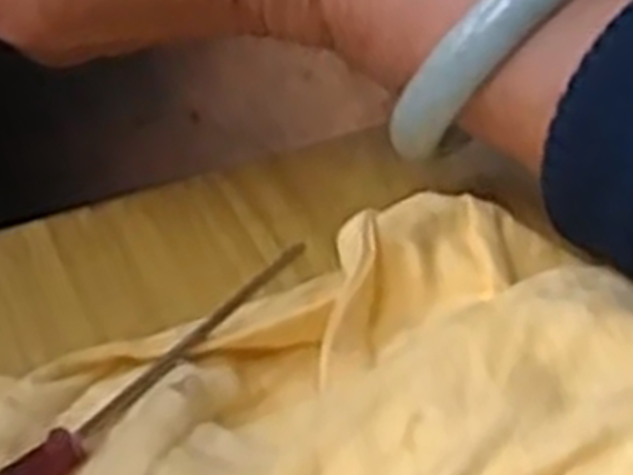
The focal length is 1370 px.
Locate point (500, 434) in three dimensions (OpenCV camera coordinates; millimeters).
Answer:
(35, 38, 262)

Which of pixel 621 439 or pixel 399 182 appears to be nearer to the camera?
pixel 621 439

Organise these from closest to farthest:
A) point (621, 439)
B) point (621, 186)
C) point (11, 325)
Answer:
1. point (621, 439)
2. point (621, 186)
3. point (11, 325)

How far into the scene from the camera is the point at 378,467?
0.874 ft

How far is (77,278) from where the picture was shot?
1.156ft

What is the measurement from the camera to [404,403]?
275mm

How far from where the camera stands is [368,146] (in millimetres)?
375

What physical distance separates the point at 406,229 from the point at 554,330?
4.9 cm

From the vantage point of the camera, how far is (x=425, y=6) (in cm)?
31.4

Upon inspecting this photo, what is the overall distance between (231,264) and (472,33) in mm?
89

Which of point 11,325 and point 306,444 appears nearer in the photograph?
point 306,444

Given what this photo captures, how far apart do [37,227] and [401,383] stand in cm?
12.6

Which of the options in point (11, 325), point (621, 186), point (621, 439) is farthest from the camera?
point (11, 325)

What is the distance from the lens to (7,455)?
0.293 meters

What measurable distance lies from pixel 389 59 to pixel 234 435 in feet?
0.316

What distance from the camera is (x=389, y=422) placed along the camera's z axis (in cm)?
27.2

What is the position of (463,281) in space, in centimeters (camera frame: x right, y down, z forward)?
(3.5, 1.0, 32.0)

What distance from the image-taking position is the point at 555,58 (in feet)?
1.004

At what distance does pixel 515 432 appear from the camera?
26.3 centimetres

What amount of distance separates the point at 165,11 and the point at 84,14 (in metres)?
0.019

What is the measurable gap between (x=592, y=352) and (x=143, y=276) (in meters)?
0.121

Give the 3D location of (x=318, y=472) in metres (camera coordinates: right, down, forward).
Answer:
(0.000, 0.046, 0.268)

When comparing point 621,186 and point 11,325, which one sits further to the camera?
point 11,325
